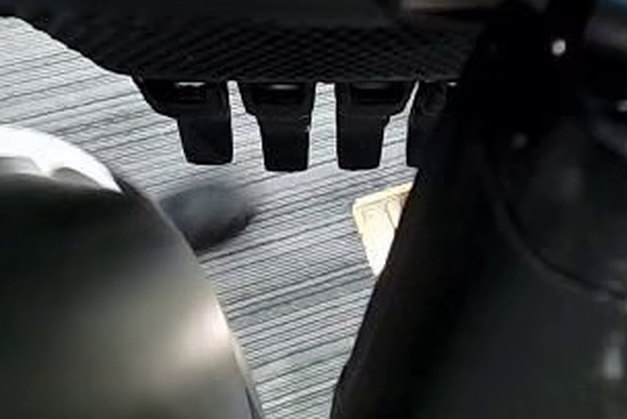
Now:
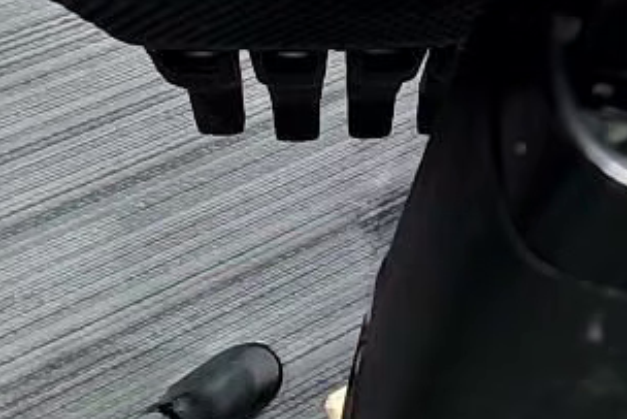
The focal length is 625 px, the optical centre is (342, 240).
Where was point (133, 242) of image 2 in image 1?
hidden
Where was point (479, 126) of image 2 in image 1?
on the gripper
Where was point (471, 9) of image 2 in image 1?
on the gripper
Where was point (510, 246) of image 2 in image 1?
on the gripper
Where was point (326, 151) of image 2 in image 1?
out of view
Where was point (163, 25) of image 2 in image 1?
on the gripper
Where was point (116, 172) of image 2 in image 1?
out of view
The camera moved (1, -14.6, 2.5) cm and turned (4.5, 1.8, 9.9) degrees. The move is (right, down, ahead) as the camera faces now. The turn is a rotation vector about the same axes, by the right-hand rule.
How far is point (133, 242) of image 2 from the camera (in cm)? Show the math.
Same point in image 1: hidden, so can't triangulate
Depth ≈ 62.6 cm
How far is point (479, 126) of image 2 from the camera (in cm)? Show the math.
Same point in image 1: it moves with the camera, so can't triangulate
Depth ≈ 5.8 cm
